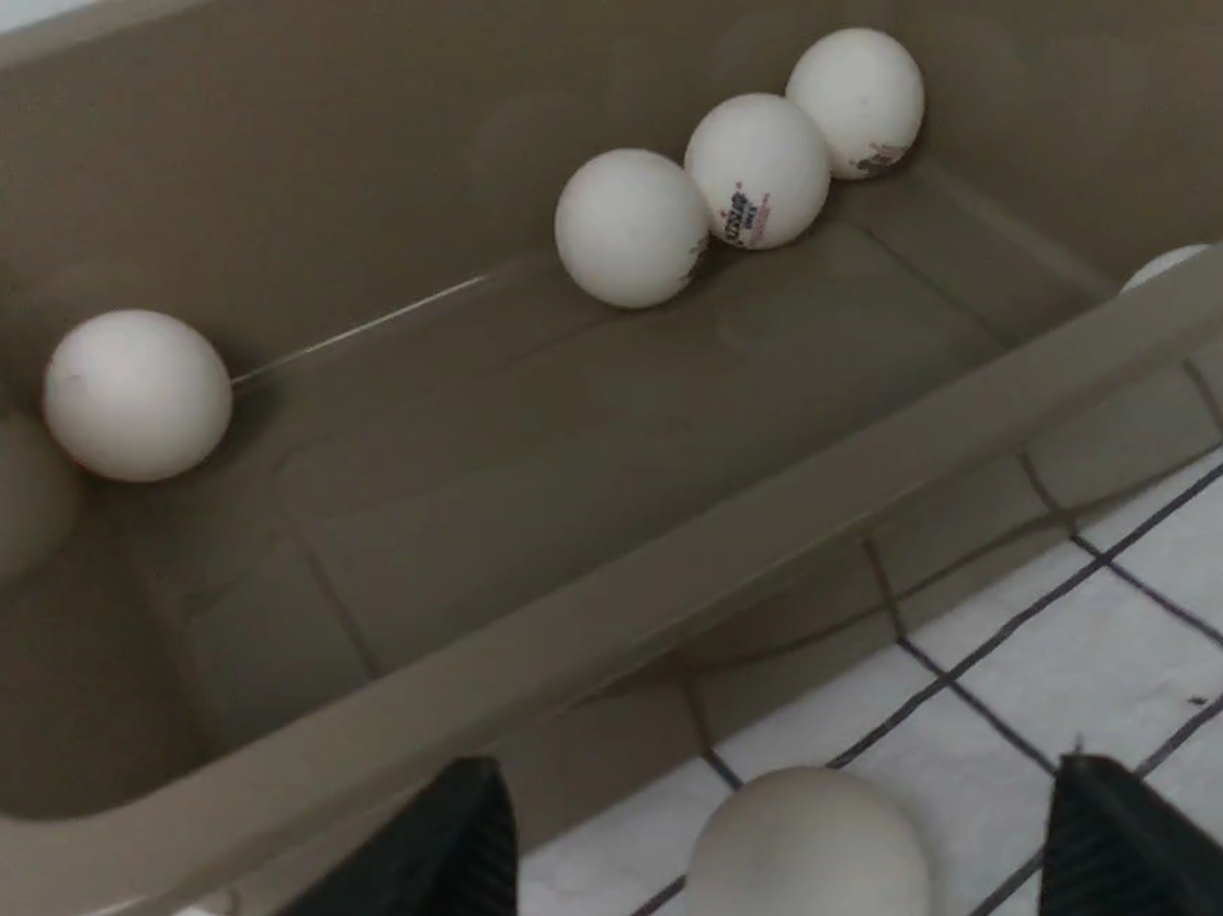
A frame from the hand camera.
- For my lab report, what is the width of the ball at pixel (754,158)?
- Roughly 0.04 m.
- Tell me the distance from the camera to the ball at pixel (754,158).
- Roughly 0.35 m.
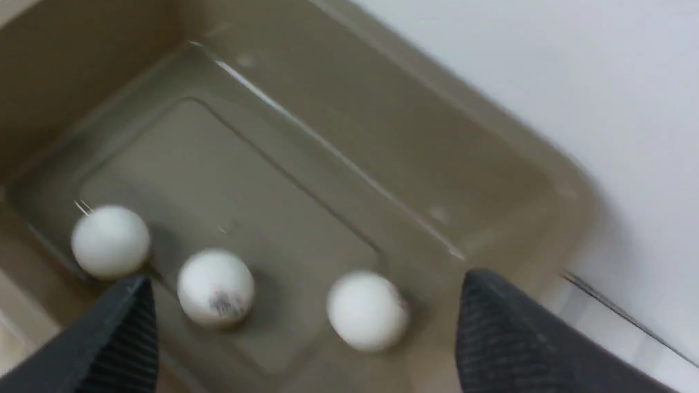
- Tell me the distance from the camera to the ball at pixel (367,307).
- Roughly 0.30 m.
